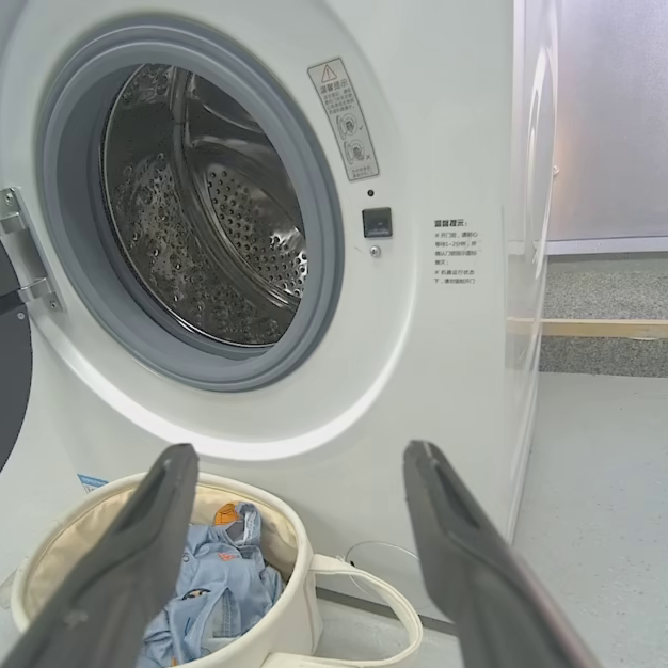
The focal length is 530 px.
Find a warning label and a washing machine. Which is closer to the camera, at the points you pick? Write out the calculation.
Warning label: pixel (329, 76), depth ≈ 34.4 cm
Washing machine: pixel (196, 211), depth ≈ 78.0 cm
Compare the depths: 34.4 < 78.0
Closer to the camera: warning label
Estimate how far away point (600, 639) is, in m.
0.533
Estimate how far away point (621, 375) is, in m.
0.892
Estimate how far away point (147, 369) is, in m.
0.574
